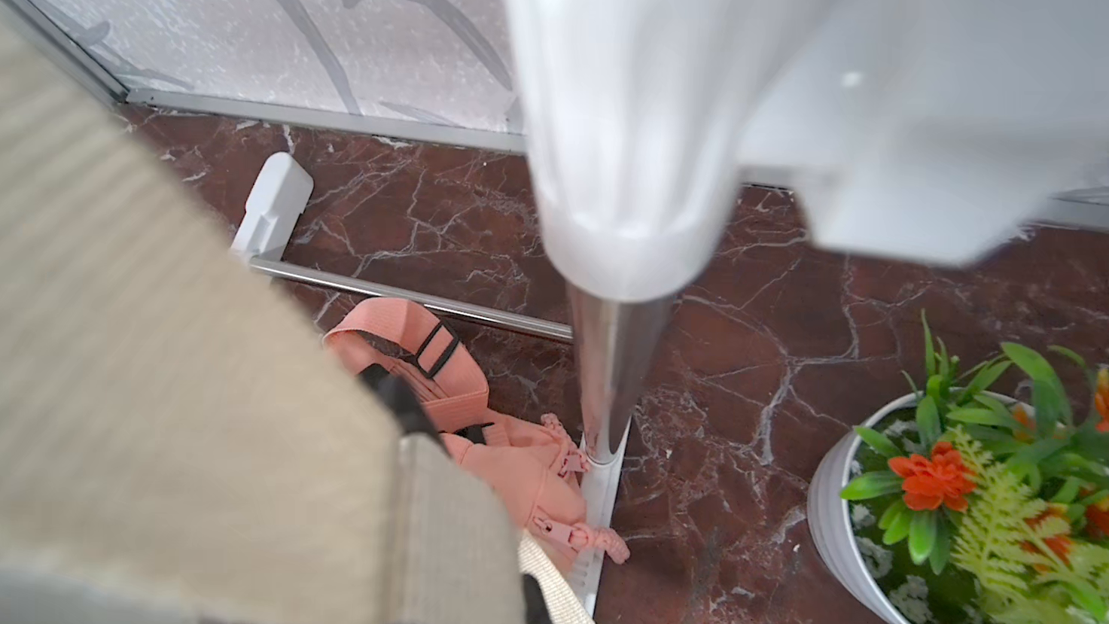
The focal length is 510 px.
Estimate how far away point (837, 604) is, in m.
0.351
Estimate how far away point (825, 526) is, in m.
0.299
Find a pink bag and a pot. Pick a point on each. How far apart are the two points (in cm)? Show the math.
Pink bag: pixel (524, 457), depth ≈ 38.2 cm
Pot: pixel (830, 519), depth ≈ 28.9 cm
Difference across the image ≈ 17.0 cm
Depth difference = 38.2 - 28.9 = 9.3 cm
Distance = √(difference across the image² + depth difference²) = √(17.0² + 9.3²) = 19.4 cm
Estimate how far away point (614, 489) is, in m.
0.390
